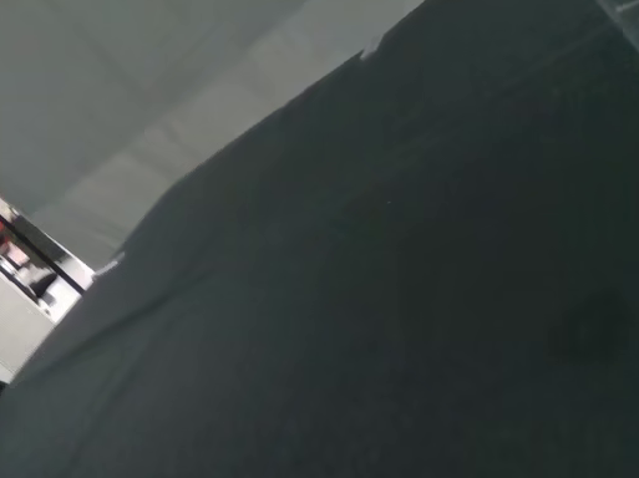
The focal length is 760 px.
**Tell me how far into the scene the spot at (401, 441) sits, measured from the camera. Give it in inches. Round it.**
I'd say 9in.

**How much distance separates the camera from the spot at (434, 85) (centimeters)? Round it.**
Roughly 50cm from the viewpoint.

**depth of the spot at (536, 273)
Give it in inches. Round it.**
10in from the camera.

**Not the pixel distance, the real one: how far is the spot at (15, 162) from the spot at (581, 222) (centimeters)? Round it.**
Estimated: 192cm.

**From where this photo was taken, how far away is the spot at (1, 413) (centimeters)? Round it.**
The camera is 61cm from the spot at (1, 413).

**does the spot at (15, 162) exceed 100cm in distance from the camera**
yes

